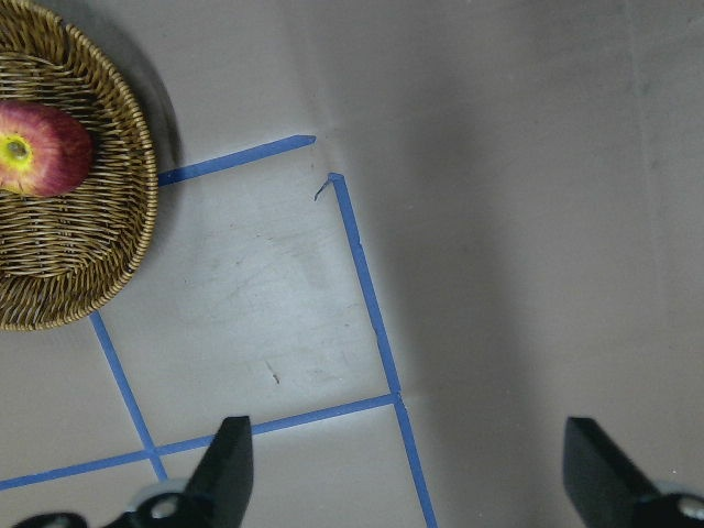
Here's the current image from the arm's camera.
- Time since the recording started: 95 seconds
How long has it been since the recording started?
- It has been 95 seconds since the recording started.
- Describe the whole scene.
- A woven basket holding a red and yellow apple sits at the upper left, partly cut off by the edge of the photo. The grey surface beneath it is marked with lines of blue tape. Two dark gripper fingers reach in from the bottom of the view.
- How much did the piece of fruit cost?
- Can't tell from the photo.
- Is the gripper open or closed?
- The gripper is open.
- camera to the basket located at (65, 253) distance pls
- 419 millimeters
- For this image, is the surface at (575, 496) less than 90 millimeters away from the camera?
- nope
